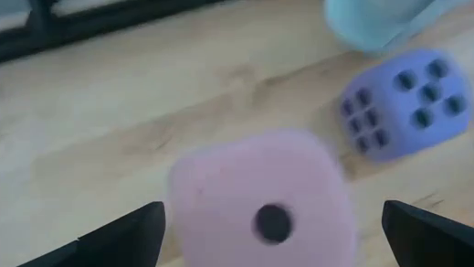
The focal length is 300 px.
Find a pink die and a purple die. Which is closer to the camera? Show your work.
Pink die: at (264, 222), depth ~ 12.3 cm
Purple die: at (406, 104), depth ~ 23.4 cm
Compare the depths: 12.3 < 23.4
Closer to the camera: pink die
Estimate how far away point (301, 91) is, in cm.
31.0
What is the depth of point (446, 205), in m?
0.315
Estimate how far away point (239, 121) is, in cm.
29.6
